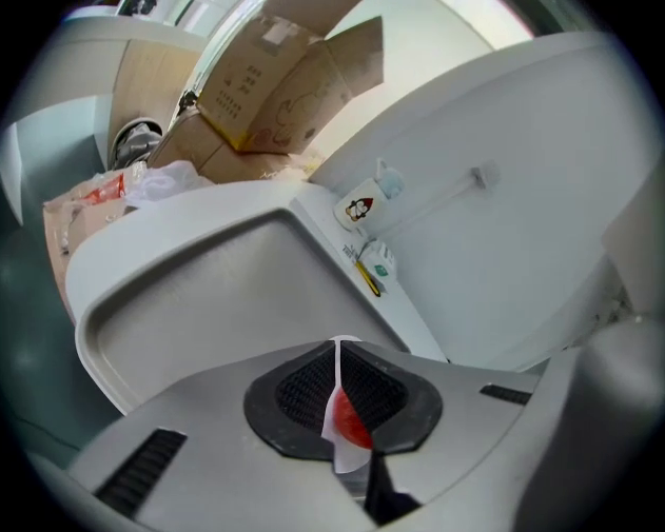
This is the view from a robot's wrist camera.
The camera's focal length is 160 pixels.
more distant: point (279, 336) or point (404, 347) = Point (404, 347)
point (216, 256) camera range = 13.1cm
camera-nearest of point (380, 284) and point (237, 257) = Point (237, 257)
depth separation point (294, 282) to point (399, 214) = 36.4cm
